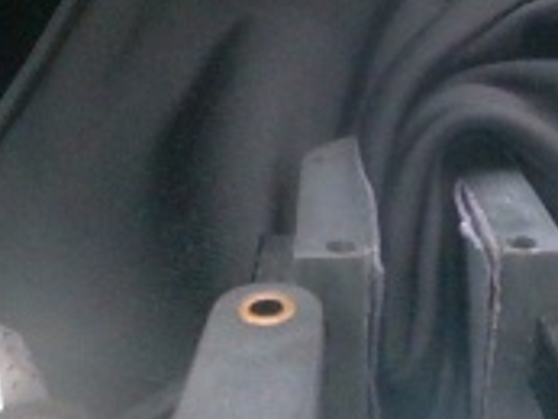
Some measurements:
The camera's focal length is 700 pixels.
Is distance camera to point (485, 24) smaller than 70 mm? Nope
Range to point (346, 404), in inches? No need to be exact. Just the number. 3
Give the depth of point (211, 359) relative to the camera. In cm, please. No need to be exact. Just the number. 7
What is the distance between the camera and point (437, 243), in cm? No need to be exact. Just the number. 10
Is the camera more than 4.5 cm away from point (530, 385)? Yep
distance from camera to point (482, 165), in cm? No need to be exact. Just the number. 10
